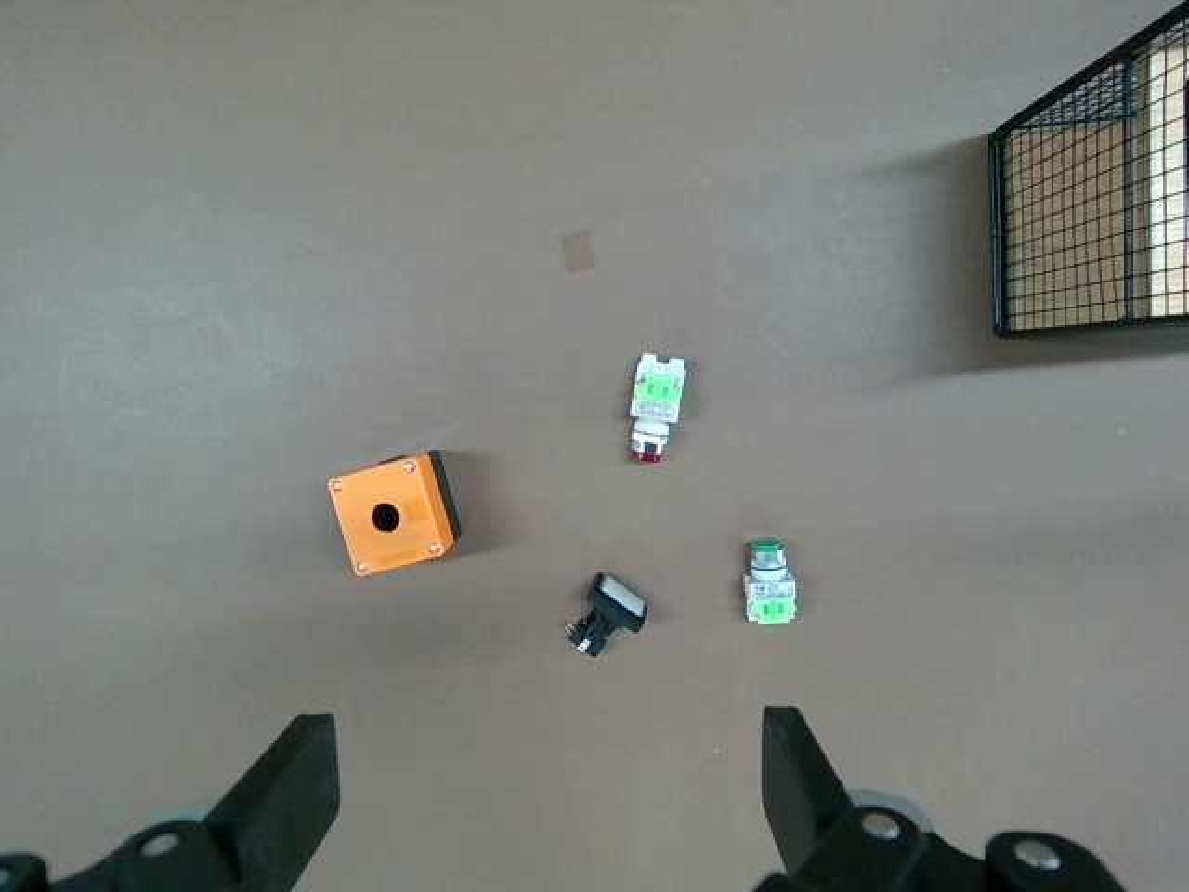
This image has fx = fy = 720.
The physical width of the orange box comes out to 0.084 m.
